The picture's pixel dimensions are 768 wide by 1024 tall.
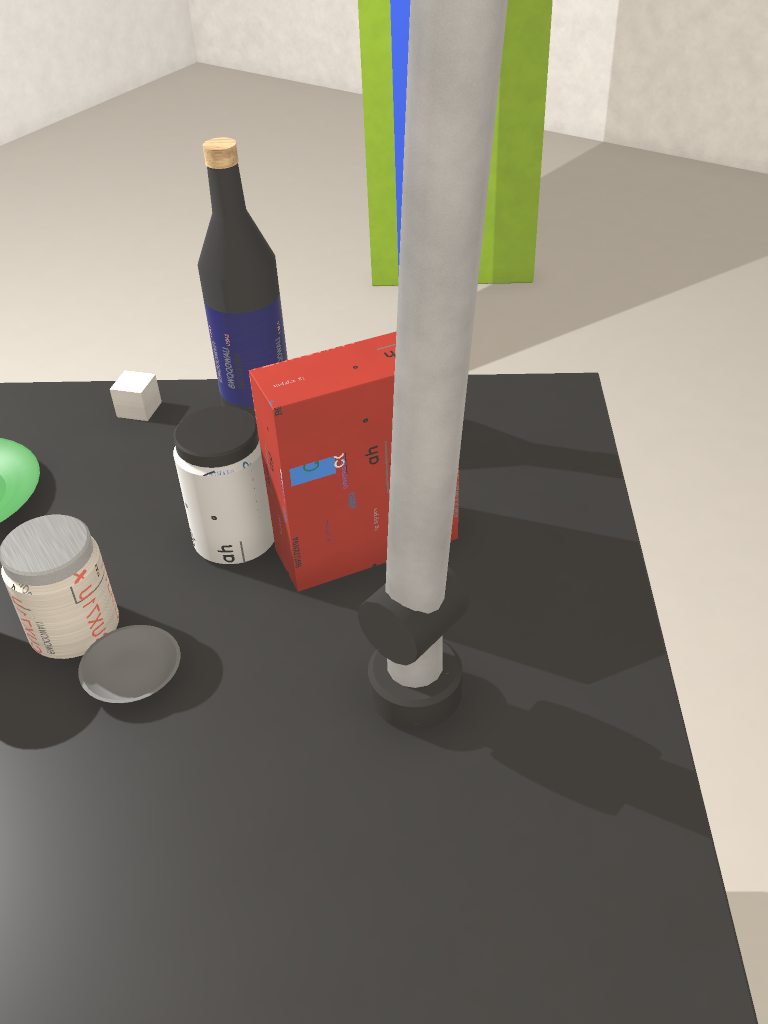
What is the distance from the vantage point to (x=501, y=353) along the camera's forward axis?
277.8 centimetres

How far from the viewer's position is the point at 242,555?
904mm

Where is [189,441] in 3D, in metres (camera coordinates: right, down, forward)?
(-0.165, -0.060, 0.844)

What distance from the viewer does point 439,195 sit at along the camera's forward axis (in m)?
0.48

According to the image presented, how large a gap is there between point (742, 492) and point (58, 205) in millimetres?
2656

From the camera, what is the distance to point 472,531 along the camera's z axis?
0.94 metres

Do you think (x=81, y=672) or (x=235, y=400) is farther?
(x=235, y=400)

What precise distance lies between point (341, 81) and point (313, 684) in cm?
417.2

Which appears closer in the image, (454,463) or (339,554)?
(454,463)

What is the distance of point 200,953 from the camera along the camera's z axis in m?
0.64

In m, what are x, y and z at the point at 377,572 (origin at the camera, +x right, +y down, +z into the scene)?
(-0.006, 0.055, 0.901)

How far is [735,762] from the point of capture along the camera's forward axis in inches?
69.03

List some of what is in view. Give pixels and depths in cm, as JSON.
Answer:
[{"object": "jar", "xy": [223, 484], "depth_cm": 84.7}, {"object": "bottle", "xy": [238, 282], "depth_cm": 94.2}]

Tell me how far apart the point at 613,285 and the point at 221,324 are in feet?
7.53

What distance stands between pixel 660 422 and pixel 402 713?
1921 millimetres

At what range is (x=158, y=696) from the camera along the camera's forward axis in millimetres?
804

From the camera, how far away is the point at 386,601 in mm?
700

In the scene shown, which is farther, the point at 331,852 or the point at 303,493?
the point at 303,493
